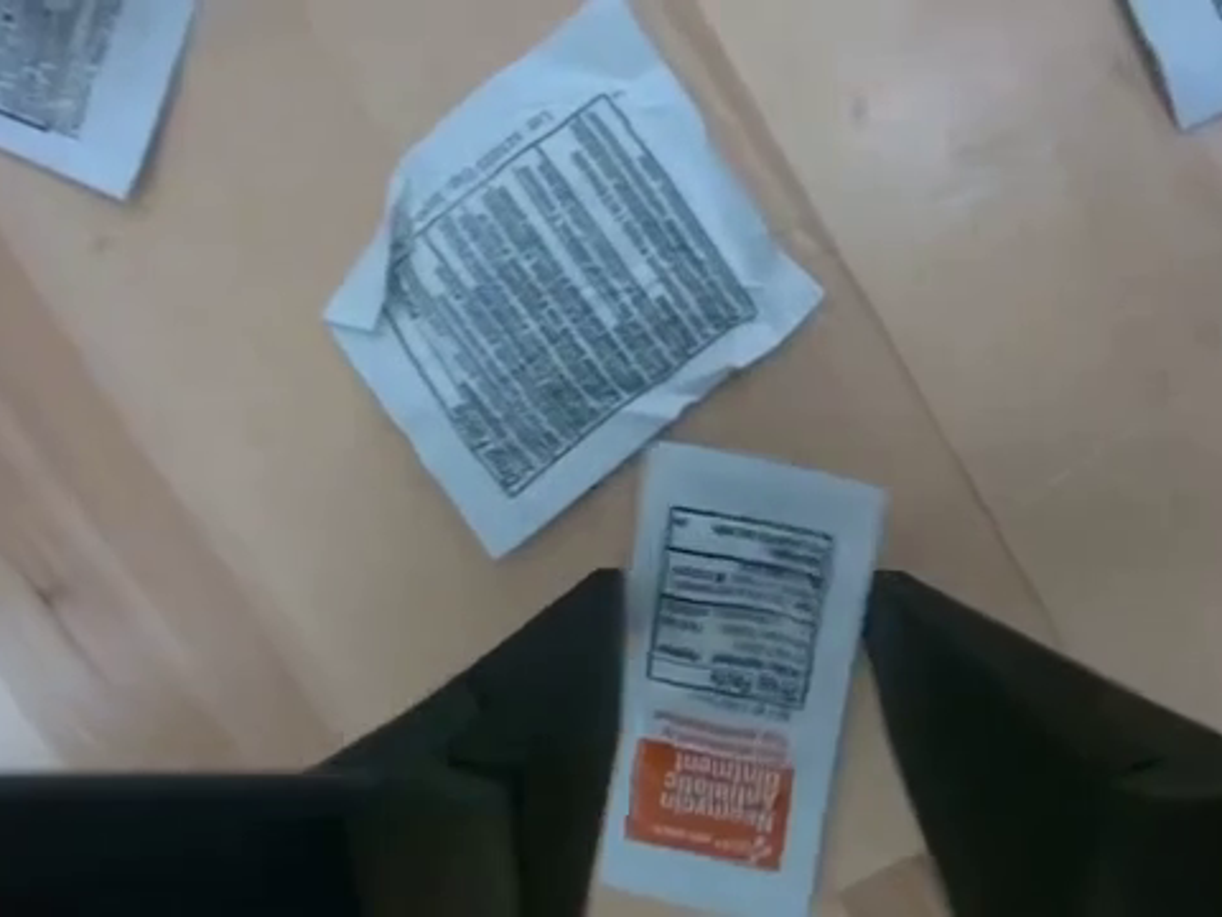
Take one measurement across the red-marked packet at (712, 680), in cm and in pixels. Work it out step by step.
True size ≈ 2.3 cm
Opposite edges: (628, 665), (843, 705)
Size in pixels = √((843 - 628)² + (705 - 665)²) = 219 px
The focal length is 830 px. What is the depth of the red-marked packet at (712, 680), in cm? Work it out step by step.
Distance = focal length · true size / size in pixels = 830 · 2.3 / 219 = 8.7 cm
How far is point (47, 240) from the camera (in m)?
0.082
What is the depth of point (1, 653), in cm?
8.8
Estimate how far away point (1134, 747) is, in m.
0.062
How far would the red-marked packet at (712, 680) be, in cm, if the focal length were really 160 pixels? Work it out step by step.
Distance = focal length · true size / size in pixels = 160 · 2.3 / 219 = 1.7 cm
